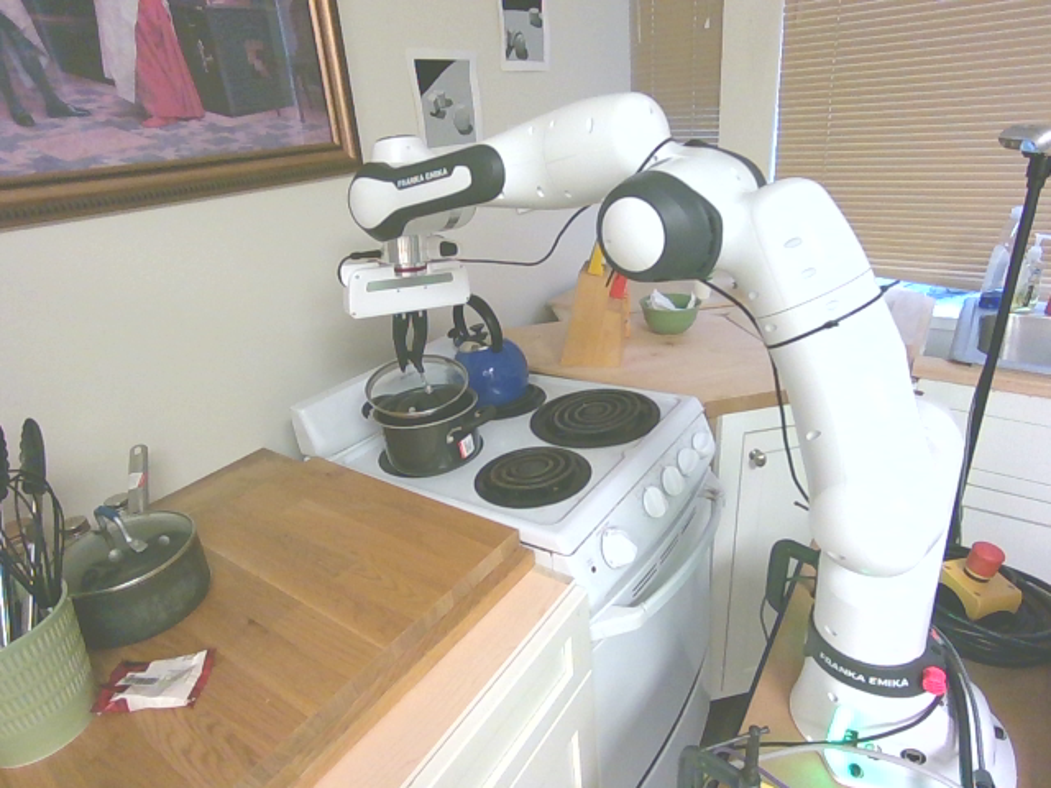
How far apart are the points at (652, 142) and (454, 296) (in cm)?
47.5
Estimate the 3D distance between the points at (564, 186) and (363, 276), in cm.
38.7
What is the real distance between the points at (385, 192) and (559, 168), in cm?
23.6
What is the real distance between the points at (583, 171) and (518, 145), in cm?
8.7
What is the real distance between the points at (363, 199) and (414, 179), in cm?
8.6
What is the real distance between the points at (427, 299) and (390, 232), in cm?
20.4
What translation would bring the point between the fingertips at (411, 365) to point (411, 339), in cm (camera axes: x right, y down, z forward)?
0.2, -4.2, -1.2
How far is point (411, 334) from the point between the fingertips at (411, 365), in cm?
5.2
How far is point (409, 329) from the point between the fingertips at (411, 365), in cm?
6.5
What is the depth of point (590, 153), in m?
0.669
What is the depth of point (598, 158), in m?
0.667
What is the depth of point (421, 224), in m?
0.864
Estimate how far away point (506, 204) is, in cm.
75.7
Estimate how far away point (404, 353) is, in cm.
104.9
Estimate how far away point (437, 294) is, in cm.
103.7
